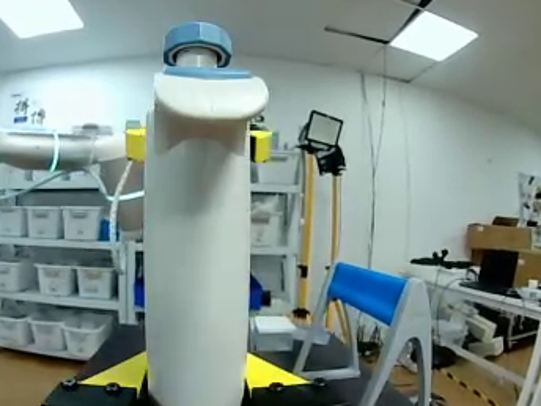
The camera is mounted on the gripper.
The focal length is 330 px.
Question: closer to camera: the spot at <332, 110> or the spot at <453, 346>?
(A) the spot at <453, 346> (B) the spot at <332, 110>
Answer: A

Question: What's the z-distance of the spot at <280, 62> from the camera?
(A) 5.75 m (B) 2.90 m
Answer: B

Question: Check whether the distance from the camera to the spot at <60, 123> exceeds 4 m.
(A) No (B) Yes
Answer: A

Question: For the log: distance between the spot at <332, 110> and the spot at <60, 123>?
(A) 5.22 m (B) 2.46 m
Answer: B

Question: Identify the one closer to the camera: the spot at <145, 107> or the spot at <354, 280>.
(A) the spot at <145, 107> (B) the spot at <354, 280>
Answer: B

